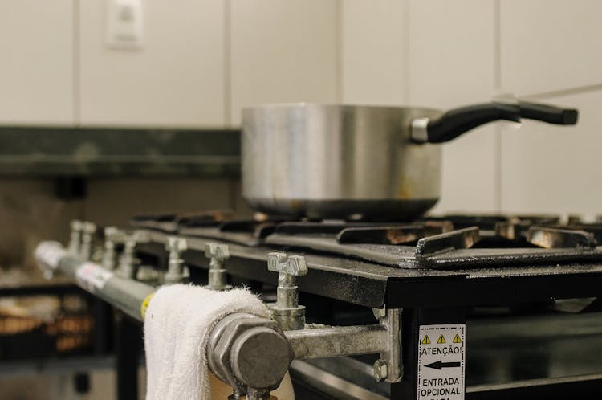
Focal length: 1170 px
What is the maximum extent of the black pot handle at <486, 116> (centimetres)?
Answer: 17.4 centimetres
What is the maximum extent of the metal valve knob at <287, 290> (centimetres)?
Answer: 6.2 centimetres
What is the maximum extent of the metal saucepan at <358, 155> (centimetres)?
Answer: 36.4 centimetres
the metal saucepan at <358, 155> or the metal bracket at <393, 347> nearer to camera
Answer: the metal bracket
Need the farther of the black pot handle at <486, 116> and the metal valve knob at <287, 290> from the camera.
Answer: the black pot handle
